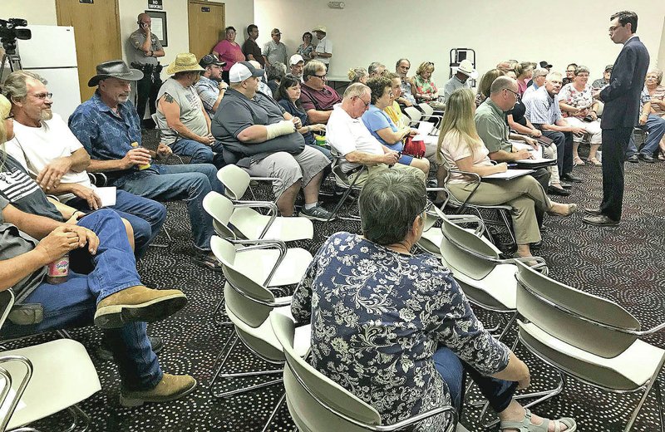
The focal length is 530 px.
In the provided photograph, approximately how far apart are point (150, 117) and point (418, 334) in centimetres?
863

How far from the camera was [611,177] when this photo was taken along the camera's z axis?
4559 millimetres

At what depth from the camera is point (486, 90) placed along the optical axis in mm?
4957

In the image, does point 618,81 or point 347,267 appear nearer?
point 347,267

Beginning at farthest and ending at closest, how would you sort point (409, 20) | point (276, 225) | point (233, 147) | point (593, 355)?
point (409, 20), point (233, 147), point (276, 225), point (593, 355)

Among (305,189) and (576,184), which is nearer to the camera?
(305,189)

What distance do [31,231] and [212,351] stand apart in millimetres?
984

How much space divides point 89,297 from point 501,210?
122 inches

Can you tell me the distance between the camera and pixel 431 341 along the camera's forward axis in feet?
4.67

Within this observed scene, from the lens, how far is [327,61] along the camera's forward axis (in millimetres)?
12547

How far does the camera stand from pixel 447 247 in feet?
8.76

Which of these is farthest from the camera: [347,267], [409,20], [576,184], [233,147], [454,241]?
[409,20]

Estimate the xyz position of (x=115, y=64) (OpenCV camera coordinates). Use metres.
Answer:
(-1.31, -0.91, 3.17)

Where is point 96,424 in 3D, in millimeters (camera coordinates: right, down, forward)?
(-911, 809, 2039)

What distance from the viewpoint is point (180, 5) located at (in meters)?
9.41

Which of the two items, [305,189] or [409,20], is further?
[409,20]

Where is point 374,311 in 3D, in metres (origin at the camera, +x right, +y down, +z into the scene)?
(0.11, 0.24, 1.33)

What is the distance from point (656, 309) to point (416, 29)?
9745 mm

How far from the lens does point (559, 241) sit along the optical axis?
429 cm

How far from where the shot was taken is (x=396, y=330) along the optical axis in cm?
133

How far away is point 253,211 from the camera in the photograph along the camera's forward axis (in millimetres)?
3355

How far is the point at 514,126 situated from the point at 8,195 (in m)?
5.09

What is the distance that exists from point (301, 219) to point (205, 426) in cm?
146
